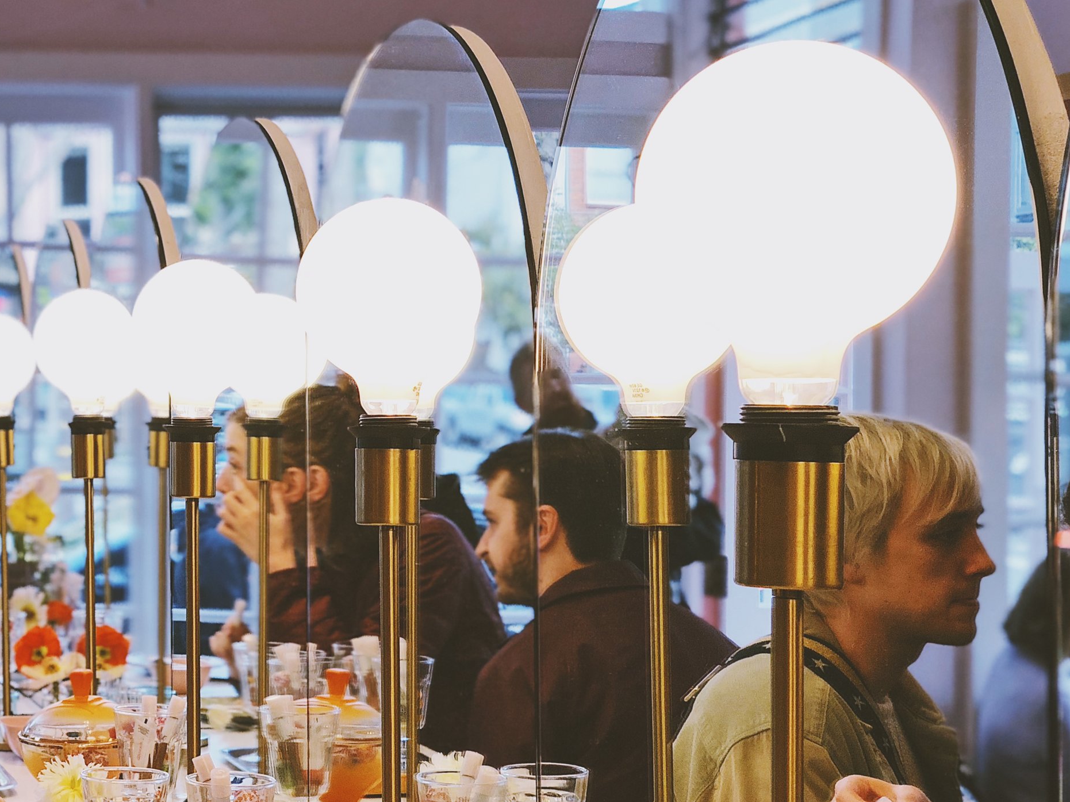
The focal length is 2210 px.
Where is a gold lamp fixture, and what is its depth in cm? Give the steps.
Position in the image: (188, 406)
Edges: (188, 259), (188, 768)
Apparent size = 768 − 259 = 509 px
Actual size ≈ 52.0 cm
Depth = focal length × actual size ÷ apparent size = 2210 × 52.0 ÷ 509 = 225.8 cm
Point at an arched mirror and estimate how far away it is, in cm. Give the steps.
Position in the image: (466, 377)
Edges: (414, 785), (437, 26)
Apparent size = √((437 − 414)² + (785 − 26)²) = 759 px
Actual size ≈ 71.8 cm
Depth = focal length × actual size ÷ apparent size = 2210 × 71.8 ÷ 759 = 209.1 cm
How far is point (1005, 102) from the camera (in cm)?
146.9
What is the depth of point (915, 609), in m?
1.48
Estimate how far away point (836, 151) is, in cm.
135.6
